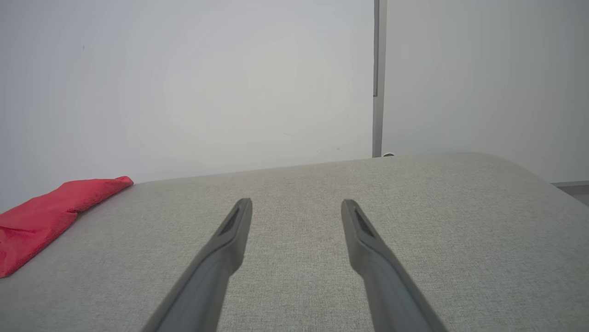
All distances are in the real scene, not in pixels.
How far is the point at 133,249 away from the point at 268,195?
20.4cm

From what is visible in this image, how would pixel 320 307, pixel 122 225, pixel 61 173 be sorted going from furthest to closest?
pixel 61 173
pixel 122 225
pixel 320 307

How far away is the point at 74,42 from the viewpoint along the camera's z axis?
0.598 meters

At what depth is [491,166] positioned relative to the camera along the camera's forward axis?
1.317ft

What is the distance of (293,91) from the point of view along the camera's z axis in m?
0.622

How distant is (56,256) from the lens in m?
0.324

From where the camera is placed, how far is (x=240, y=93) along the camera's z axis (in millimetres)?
637

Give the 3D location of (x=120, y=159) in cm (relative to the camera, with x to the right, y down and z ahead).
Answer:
(-59.0, -2.2, 77.3)

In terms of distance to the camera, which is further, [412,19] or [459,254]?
[412,19]

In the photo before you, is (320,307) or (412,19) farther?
(412,19)

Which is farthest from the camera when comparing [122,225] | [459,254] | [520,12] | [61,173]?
[61,173]

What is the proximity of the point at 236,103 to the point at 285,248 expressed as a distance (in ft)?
1.616

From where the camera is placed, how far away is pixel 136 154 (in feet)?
2.482

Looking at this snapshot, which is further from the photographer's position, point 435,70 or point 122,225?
point 435,70

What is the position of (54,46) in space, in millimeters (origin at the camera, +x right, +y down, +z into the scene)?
(-672, -338, 606)

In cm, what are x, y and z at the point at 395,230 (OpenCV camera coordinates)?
(12.4, 7.8, 27.6)

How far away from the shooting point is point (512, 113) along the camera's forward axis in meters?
0.639

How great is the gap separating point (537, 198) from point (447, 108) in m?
0.432

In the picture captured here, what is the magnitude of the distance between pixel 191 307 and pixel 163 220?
354mm

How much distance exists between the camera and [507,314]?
0.179m

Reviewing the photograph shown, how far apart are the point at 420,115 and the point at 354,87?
238 millimetres

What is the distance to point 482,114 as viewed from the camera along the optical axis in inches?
25.70

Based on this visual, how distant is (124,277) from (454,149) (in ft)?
2.859
